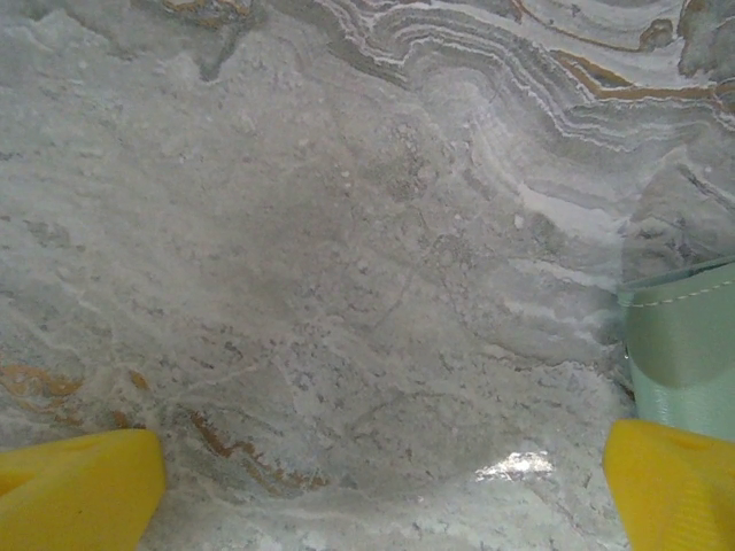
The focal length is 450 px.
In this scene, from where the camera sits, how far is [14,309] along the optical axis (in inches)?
3.38

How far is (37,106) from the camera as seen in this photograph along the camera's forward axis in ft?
0.275

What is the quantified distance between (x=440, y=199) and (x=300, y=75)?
0.039 metres

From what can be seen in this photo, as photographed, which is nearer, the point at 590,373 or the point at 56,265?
the point at 56,265

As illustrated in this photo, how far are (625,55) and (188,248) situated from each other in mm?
109

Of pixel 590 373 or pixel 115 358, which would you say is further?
pixel 590 373

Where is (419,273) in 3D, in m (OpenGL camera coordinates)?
(0.010, 0.001, -0.100)

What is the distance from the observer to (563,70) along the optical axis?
0.338ft

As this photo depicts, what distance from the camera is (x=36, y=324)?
8.7 centimetres

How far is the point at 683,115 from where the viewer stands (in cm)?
11.0

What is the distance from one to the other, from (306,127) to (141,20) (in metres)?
0.037

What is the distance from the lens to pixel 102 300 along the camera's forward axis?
8.9 cm

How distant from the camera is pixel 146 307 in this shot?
0.090 metres

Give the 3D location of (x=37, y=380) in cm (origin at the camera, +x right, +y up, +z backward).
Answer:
(-6.6, -2.0, -8.7)

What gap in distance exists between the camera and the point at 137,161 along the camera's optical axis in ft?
0.288

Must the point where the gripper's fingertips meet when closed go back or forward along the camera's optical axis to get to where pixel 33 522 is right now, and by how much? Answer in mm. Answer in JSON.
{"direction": "back", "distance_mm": 30}

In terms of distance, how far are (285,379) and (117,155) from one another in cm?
5.6

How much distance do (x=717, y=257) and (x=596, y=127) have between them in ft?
0.157

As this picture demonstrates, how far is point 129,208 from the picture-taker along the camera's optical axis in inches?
3.47

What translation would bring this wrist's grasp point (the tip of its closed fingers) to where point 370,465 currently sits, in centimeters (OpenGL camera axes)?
(-0.2, -0.8, -0.9)

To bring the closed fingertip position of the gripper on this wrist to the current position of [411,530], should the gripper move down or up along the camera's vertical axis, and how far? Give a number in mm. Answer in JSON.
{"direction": "down", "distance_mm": 25}

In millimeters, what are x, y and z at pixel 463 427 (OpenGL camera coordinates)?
(21, -35, -105)

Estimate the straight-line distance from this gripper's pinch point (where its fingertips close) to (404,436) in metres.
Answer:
0.011

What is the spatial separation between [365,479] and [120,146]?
8.7cm

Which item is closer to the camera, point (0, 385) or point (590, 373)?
point (0, 385)
